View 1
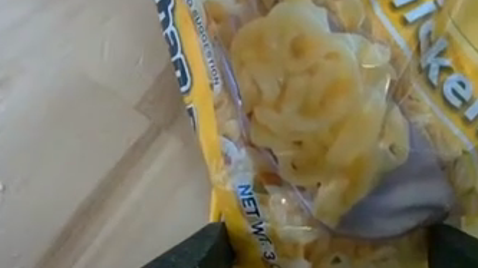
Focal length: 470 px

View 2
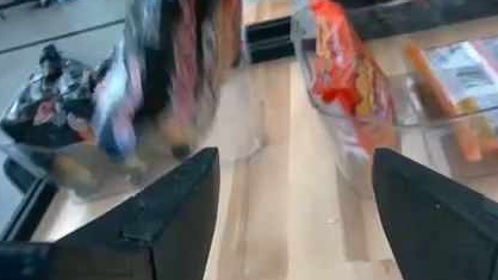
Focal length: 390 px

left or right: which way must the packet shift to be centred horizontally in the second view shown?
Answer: Left
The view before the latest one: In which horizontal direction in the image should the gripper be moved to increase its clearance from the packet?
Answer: Left
